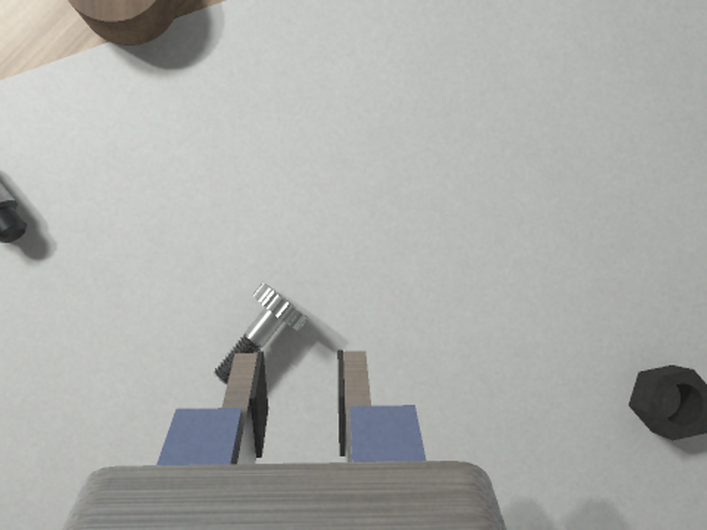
From where this photo was taken, how far away is the nut seen at (688,410)?
a: 0.86 m b: 0.29 m c: 1.47 m d: 0.50 m
b: 0.29 m

Compute the depth of pixel (591,315) in camera coordinates.
a: 0.17 m b: 0.30 m
b: 0.30 m

Estimate the camera's range to pixel (114,318).
a: 0.28 m b: 0.54 m
a: 0.28 m

If I'm looking through this camera, how far away is the bolt seen at (262,326)?
a: 0.19 m b: 0.37 m c: 0.26 m
c: 0.26 m

